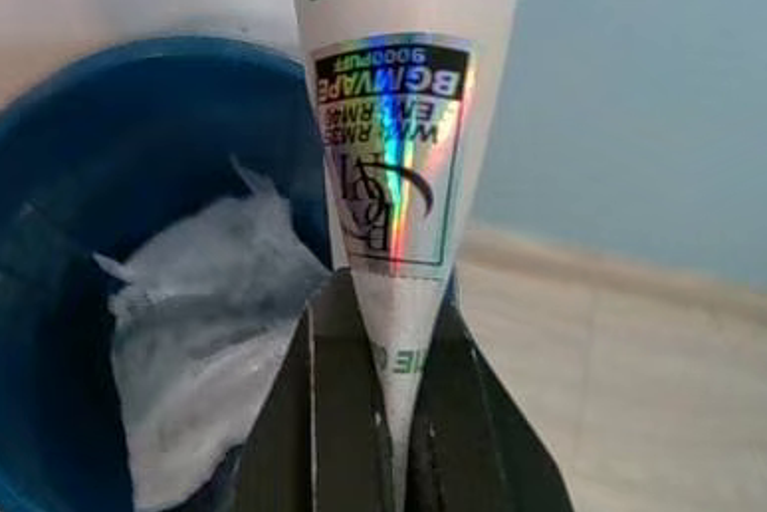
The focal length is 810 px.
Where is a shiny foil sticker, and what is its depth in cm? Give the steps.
Pixel: (391, 94)
Edge pixels: (390, 34), (403, 262)
Span in the image = sqrt((403 - 390)^2 + (262 - 34)^2) = 228 px
True span: about 2.0 cm
Depth = focal length * true span / span in the image = 810 * 2.0 / 228 = 7.1 cm
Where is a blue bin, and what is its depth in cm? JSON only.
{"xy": [16, 288], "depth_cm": 52.2}
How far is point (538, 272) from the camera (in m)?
0.739
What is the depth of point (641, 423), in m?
0.715
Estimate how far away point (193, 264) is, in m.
0.629
